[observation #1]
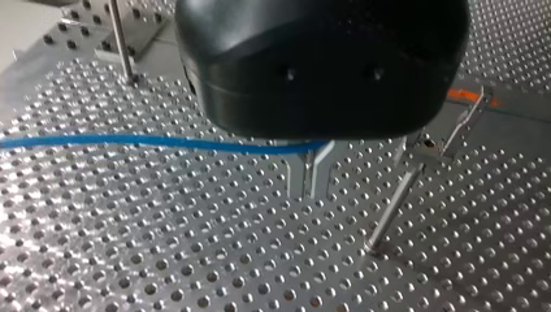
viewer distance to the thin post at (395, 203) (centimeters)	28.1
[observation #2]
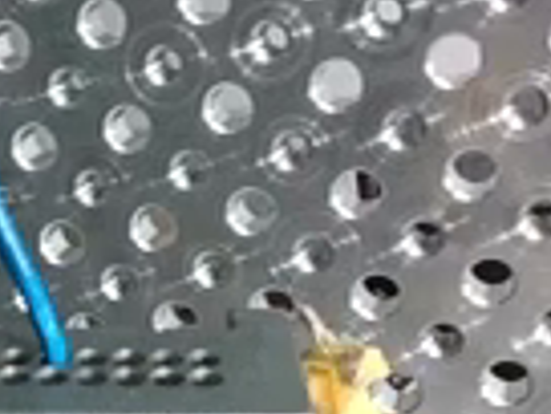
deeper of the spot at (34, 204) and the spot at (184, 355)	spot at (34, 204)
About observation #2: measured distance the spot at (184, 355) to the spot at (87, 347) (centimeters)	1.0
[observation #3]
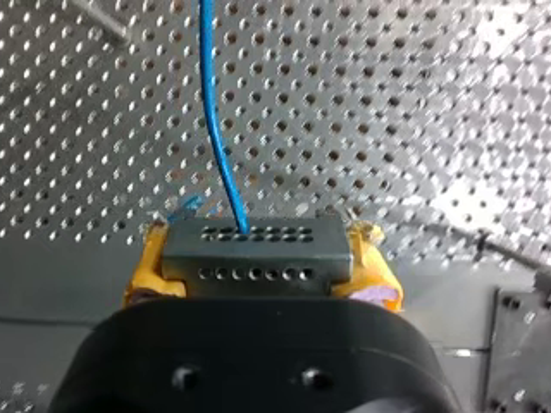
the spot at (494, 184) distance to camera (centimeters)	38.4
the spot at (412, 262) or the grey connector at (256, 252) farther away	spot at (412, 262)
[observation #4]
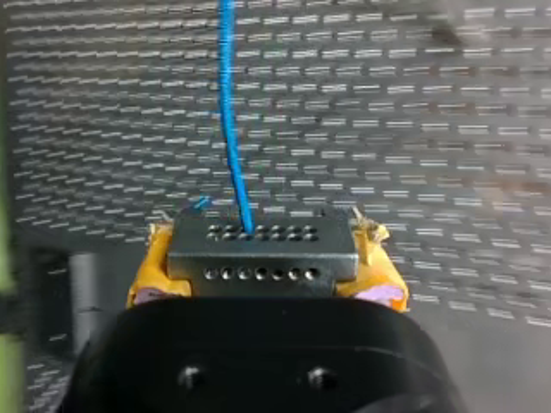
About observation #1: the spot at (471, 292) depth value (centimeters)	31.9
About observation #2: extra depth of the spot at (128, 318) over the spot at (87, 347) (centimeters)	12.0
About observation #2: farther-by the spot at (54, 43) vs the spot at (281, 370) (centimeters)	10.7
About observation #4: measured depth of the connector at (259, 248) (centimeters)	11.8
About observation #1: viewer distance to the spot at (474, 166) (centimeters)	40.7
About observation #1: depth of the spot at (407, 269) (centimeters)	32.0
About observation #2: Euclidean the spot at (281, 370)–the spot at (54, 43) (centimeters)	12.5
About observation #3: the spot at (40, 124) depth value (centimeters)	38.5
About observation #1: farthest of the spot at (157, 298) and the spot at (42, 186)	spot at (42, 186)
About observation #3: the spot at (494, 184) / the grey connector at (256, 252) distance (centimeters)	31.4
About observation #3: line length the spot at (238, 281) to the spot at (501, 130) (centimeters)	32.0
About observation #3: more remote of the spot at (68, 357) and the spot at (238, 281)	spot at (68, 357)
